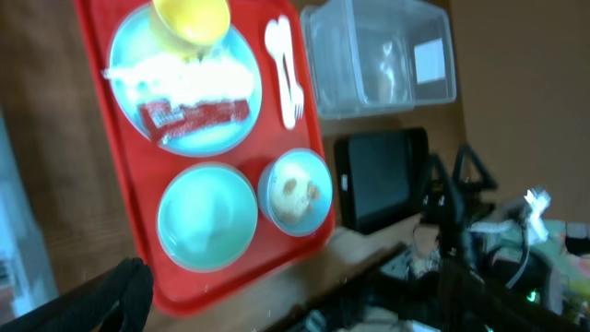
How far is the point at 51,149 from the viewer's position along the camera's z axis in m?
0.291

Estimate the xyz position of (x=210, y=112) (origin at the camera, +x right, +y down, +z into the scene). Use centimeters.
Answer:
(-11.1, -7.1, 39.2)

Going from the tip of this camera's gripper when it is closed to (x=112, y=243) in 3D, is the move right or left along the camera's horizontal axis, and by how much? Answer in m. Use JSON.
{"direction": "left", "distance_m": 0.196}

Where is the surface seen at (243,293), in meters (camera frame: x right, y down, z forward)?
(-0.072, 0.178, 0.416)

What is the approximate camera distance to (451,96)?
2.015 ft

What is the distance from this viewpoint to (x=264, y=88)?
44.8cm

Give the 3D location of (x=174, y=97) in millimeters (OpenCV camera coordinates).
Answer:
(-146, -84, 361)

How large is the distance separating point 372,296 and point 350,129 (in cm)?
30.4

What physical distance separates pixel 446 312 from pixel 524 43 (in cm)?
89.0

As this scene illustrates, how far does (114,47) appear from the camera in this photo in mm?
324

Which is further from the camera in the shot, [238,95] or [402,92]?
[402,92]

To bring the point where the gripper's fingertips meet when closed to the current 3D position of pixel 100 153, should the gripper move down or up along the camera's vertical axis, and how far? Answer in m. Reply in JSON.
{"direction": "up", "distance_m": 0.047}

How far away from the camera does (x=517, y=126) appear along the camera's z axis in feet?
2.546

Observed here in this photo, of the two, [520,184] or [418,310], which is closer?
[418,310]

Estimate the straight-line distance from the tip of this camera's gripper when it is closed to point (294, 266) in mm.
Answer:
399

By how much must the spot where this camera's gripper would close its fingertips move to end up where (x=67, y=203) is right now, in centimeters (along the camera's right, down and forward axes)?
(-22.7, 0.3, 20.1)

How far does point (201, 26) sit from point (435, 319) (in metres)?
0.502

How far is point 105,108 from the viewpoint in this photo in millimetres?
319

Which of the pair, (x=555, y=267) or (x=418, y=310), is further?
(x=418, y=310)

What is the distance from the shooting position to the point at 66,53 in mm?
303

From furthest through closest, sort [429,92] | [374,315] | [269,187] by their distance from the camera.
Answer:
[429,92]
[374,315]
[269,187]

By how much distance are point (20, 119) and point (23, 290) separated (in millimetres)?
154

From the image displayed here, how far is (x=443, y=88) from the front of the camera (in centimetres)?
62.0

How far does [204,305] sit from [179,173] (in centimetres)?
16.7

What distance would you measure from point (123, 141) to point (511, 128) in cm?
89.6

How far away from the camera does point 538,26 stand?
69.9 cm

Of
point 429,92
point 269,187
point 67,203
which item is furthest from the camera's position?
point 429,92
